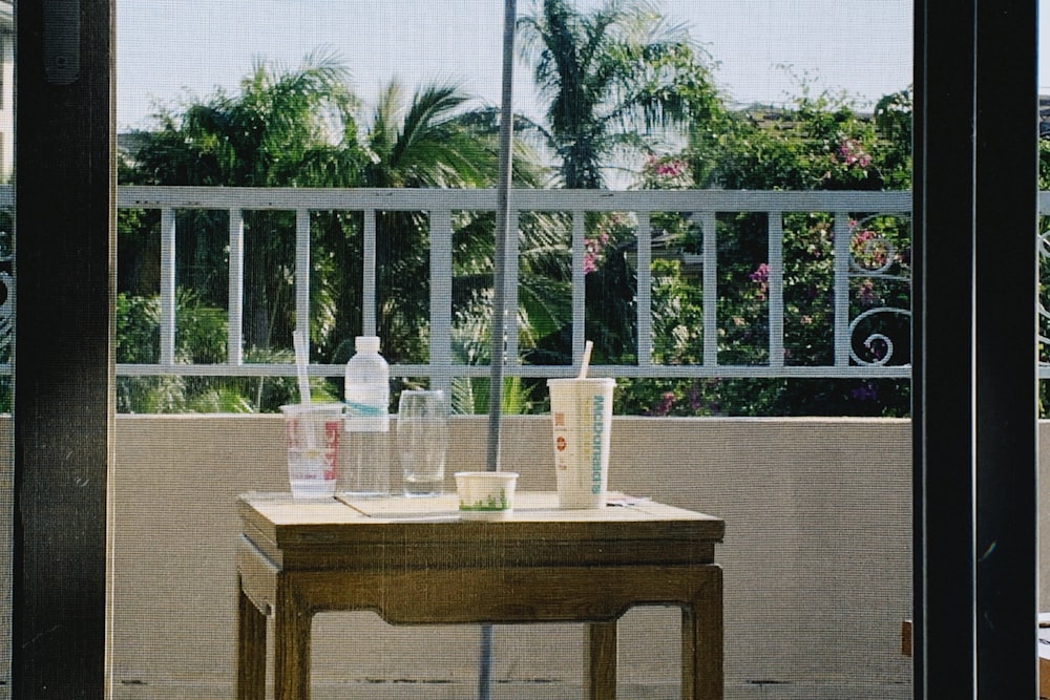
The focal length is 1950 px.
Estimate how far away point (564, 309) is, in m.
2.785
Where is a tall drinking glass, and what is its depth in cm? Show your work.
Position in the image: (422, 441)
Edge pixels: (421, 389), (423, 495)
Size in pixels = √((423 - 421)² + (495 - 389)²) = 106 px
Physical size ≈ 14.9 cm
Distance = focal length × physical size / size in pixels = 1950 × 14.9 / 106 = 274.1 cm
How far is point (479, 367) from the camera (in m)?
2.772
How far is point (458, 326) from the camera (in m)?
2.765
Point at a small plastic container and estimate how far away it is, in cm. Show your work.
Position in the image: (486, 494)
Edge pixels: (458, 494), (513, 493)
Size in pixels = √((513 - 458)² + (494 - 493)²) = 55 px
Physical size ≈ 7.6 cm
Distance = focal length × physical size / size in pixels = 1950 × 7.6 / 55 = 269.5 cm
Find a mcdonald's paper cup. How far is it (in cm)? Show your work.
Position in the image: (581, 439)
Edge pixels: (581, 379), (582, 507)
Size in pixels = √((582 - 581)² + (507 - 379)²) = 128 px
Physical size ≈ 18.0 cm
Distance = focal length × physical size / size in pixels = 1950 × 18.0 / 128 = 274.2 cm
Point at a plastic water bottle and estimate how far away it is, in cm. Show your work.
Position in the image: (366, 420)
Edge pixels: (366, 336), (366, 495)
Size in pixels = 495 - 336 = 159 px
Physical size ≈ 22.3 cm
Distance = focal length × physical size / size in pixels = 1950 × 22.3 / 159 = 273.5 cm
